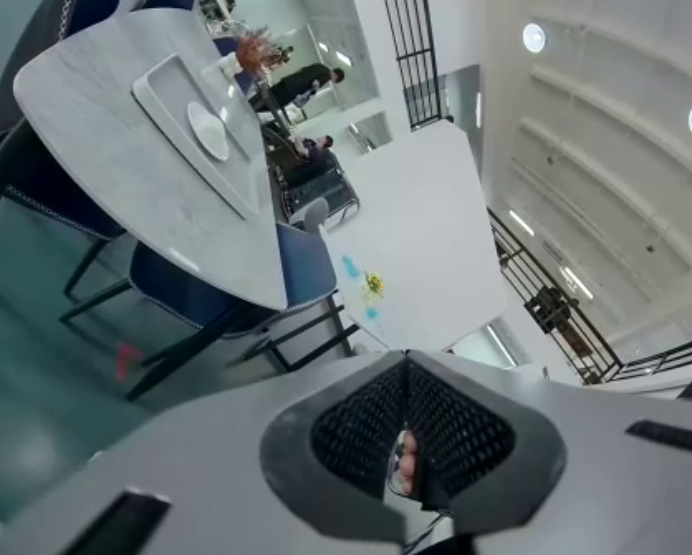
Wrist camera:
pixel [308, 247] camera range: 38 inches
farther object (pixel [265, 72] | pixel [479, 252]): pixel [479, 252]
pixel [360, 242] depth from viewpoint: 135 inches
dist pixel [360, 242] to pixel [252, 206]: 113 inches
more distant of pixel [389, 83] / pixel [244, 183]: pixel [389, 83]
point-to-point distance pixel [389, 83]–pixel [479, 252]: 131 inches
pixel [265, 72] / pixel [308, 247] distance: 31 inches
depth reading for pixel [252, 206]: 23 inches
